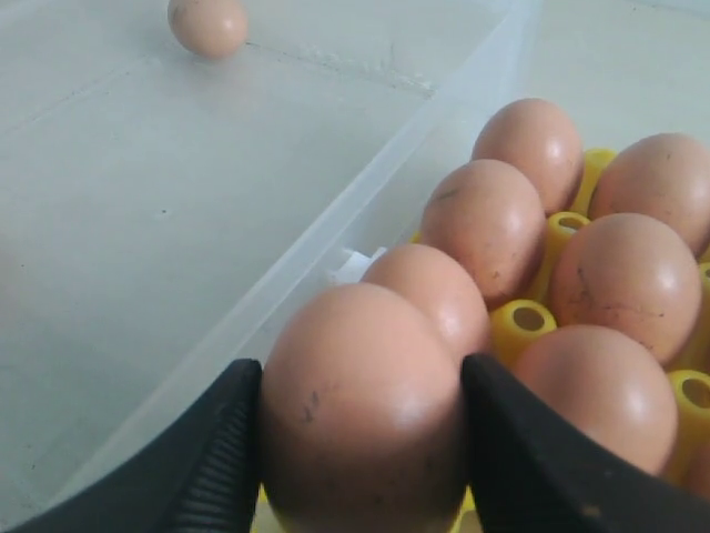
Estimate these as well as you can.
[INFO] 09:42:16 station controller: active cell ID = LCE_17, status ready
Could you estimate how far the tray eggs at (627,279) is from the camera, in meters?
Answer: The depth is 0.150 m.
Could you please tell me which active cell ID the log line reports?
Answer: The active cell ID is LCE_17.
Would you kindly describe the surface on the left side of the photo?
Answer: A plain, pale grey surface
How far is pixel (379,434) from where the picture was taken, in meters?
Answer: 0.091 m.
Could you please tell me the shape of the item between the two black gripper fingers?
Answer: It has a smooth, rounded oval shape.
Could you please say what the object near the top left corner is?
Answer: A brown egg
